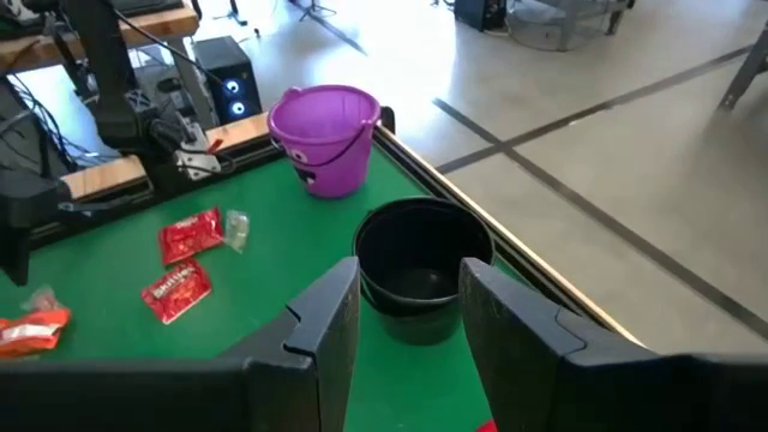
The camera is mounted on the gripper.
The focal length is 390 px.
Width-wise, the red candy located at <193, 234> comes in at 3.5 inches.
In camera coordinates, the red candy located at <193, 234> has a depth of 22.7 inches.
